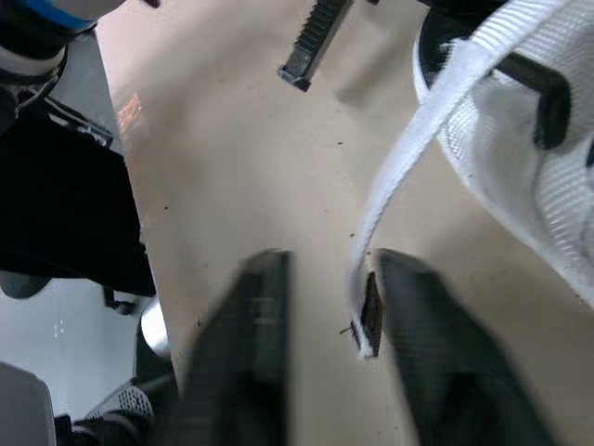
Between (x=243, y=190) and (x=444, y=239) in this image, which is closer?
(x=444, y=239)

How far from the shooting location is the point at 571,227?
3.76 inches

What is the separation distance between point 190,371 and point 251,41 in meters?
0.20

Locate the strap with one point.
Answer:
(388, 177)

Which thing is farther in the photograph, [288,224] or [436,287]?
[288,224]

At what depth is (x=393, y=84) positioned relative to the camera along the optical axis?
158 mm

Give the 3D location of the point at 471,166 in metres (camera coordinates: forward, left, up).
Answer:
(0.114, -0.055, 0.019)

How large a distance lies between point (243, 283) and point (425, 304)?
3.7cm

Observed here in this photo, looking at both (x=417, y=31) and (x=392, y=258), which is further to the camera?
(x=417, y=31)

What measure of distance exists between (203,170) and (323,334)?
11.5cm

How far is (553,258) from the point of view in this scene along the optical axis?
10.2 cm

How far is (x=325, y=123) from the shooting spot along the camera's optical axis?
17.0 centimetres

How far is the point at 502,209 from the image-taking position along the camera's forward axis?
11.1 centimetres

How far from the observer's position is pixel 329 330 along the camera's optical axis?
0.448ft

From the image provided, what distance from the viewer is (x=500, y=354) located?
65 mm

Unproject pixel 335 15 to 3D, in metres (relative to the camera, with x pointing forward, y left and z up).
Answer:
(0.141, -0.015, 0.083)

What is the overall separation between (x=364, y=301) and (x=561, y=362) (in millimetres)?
56

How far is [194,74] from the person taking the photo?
0.23 m
